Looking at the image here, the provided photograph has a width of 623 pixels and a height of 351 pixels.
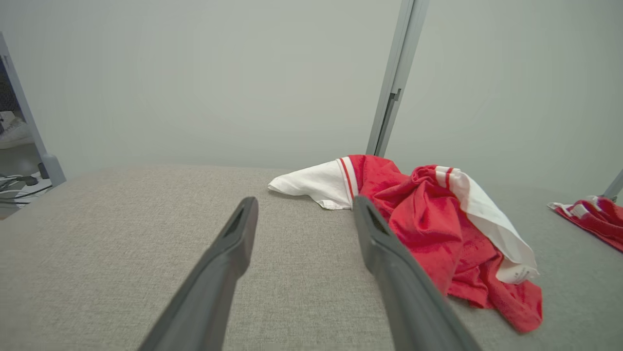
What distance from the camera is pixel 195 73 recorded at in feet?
2.024

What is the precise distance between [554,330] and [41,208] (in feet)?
1.983

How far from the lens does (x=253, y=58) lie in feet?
2.014

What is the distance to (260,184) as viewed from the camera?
396 millimetres

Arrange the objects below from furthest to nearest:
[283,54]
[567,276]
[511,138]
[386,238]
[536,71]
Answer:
[511,138]
[536,71]
[283,54]
[567,276]
[386,238]

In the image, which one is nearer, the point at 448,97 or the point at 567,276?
the point at 567,276

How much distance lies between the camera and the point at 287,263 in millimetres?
250

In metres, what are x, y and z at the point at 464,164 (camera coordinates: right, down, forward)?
(0.524, -0.027, 0.818)

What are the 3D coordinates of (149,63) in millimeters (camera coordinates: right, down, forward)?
(-409, -274, 595)

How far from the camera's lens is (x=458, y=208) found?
23.4 cm

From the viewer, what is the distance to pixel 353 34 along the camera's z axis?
0.610 meters

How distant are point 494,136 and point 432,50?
0.367 meters

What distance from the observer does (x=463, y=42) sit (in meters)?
0.641

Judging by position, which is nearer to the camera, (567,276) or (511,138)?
(567,276)

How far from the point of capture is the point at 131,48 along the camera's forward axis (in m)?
0.575

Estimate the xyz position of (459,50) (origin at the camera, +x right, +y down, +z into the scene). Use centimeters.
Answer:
(41.0, -33.6, 65.1)

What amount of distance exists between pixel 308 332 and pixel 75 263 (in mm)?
235

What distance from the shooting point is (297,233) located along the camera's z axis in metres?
0.291

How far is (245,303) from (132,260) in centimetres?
12.7

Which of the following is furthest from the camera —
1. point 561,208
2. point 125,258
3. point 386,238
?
point 561,208

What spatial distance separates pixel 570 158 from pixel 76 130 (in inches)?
63.88

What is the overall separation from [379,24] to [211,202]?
58.6 centimetres

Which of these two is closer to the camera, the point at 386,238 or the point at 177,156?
the point at 386,238
